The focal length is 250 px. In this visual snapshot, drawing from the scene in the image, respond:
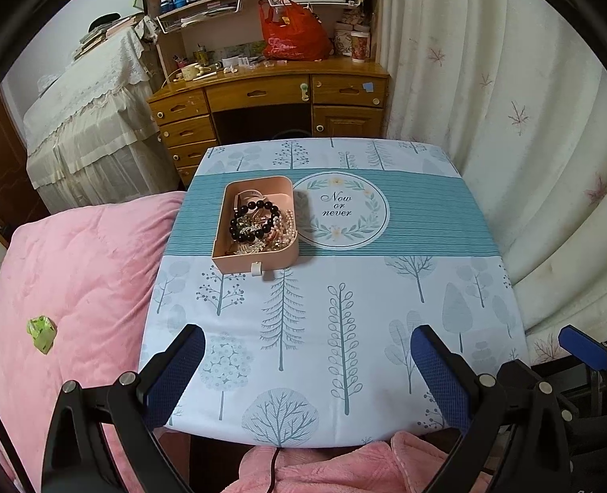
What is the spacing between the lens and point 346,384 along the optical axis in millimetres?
282

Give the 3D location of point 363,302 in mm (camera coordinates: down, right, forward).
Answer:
(83, 88, 348)

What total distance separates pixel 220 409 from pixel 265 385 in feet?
0.248

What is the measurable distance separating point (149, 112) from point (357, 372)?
1526 mm

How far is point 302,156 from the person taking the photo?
0.559 metres

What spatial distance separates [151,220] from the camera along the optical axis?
0.647m

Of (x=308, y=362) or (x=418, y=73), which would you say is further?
(x=418, y=73)

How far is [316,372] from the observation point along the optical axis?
29.5cm

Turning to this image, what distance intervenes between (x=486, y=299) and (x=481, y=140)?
1.149 ft

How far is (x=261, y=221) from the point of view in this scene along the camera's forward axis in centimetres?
41.8

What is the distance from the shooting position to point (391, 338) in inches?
12.35

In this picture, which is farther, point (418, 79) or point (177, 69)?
point (177, 69)

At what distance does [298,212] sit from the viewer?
0.456 metres

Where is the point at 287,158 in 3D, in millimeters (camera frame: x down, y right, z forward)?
(-210, -39, 558)

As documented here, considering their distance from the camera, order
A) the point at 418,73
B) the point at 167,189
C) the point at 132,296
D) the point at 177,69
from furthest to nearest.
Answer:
the point at 167,189 > the point at 177,69 > the point at 418,73 > the point at 132,296

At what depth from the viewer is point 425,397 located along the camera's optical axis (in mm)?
259

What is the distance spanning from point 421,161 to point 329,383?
1.770 feet

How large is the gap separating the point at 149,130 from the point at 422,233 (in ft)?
4.707

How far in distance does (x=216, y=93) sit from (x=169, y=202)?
630 millimetres

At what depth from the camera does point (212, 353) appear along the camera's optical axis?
31.3 cm

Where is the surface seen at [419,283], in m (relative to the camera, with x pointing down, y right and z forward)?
(0.058, 0.187, 0.359)

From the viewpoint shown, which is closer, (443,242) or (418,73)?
(443,242)

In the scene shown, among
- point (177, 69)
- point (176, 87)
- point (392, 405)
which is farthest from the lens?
point (177, 69)
